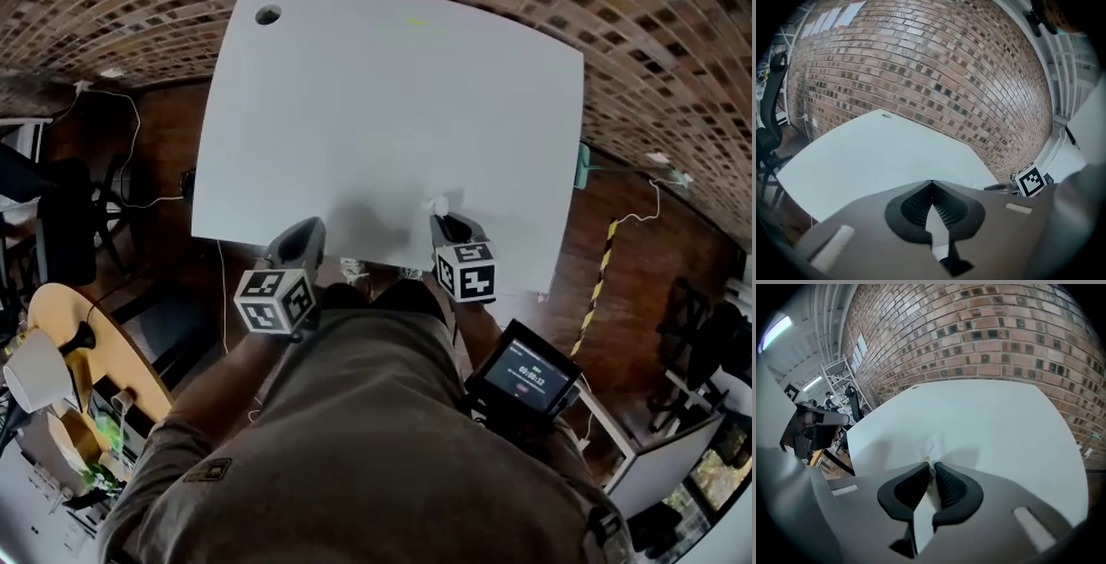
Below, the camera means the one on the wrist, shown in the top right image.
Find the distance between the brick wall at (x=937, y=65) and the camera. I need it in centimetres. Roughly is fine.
42 centimetres
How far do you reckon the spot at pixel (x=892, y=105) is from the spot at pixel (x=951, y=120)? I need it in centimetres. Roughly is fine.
45 centimetres
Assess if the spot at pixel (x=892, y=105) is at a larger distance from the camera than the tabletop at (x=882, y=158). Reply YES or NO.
YES
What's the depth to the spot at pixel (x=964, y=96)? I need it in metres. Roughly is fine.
0.53 metres
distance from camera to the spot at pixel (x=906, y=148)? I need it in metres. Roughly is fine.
0.30 metres
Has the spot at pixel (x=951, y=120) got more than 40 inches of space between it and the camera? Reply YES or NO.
NO
